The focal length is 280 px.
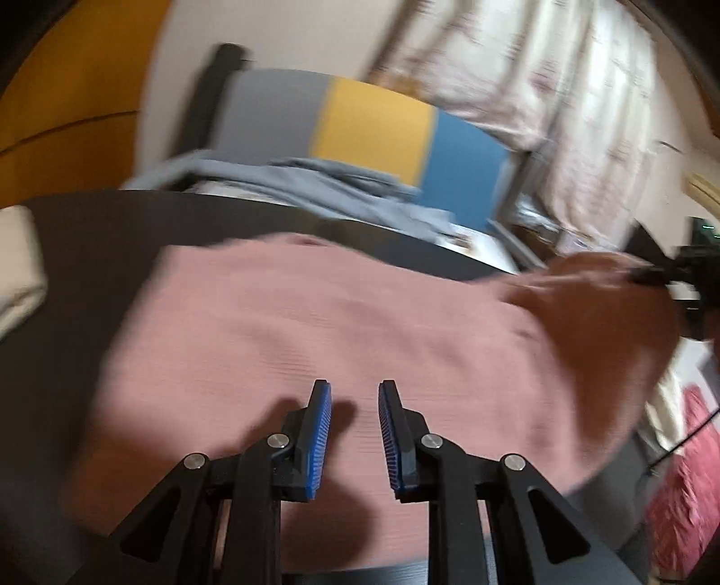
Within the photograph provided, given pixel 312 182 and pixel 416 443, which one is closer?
pixel 416 443

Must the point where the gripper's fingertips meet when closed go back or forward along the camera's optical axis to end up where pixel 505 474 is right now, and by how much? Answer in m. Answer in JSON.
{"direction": "back", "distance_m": 0.073}

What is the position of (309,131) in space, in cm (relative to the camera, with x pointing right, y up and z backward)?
(-15.0, 61.0, -77.6)

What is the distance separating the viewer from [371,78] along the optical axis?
82.3 centimetres

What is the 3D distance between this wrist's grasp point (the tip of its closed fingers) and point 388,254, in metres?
0.308

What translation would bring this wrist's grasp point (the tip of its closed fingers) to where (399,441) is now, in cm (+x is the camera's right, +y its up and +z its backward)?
(1.4, -0.4, 5.4)

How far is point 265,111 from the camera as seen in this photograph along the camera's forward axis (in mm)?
723

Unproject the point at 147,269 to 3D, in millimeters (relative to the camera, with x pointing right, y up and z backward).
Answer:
(-218, 46, -230)

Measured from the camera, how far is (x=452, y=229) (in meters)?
0.820

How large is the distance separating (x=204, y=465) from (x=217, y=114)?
3.550 feet

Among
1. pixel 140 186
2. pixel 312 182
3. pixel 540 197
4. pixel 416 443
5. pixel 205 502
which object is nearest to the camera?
pixel 205 502

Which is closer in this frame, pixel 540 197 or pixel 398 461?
pixel 398 461

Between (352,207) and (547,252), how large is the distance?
1054 millimetres

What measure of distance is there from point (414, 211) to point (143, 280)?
0.781 m

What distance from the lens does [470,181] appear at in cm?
93.2

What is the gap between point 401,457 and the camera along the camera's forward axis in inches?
2.78

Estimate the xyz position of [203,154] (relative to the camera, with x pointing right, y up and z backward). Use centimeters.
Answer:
(-51.9, 54.5, -73.0)

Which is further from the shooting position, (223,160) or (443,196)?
(443,196)

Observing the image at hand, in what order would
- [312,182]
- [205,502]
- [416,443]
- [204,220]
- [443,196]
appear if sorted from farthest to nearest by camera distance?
1. [443,196]
2. [312,182]
3. [204,220]
4. [416,443]
5. [205,502]

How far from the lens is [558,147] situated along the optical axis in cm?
90.5

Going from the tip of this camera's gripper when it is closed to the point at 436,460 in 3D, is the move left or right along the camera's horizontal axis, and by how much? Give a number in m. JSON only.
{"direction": "right", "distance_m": 0.023}

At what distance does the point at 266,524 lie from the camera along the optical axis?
1.72 inches

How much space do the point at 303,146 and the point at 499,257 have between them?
77.8 cm

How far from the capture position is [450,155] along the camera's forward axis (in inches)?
34.40

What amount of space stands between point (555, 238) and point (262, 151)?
145.5 cm

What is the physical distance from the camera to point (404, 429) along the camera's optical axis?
8.2cm

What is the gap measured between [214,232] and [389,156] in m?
0.751
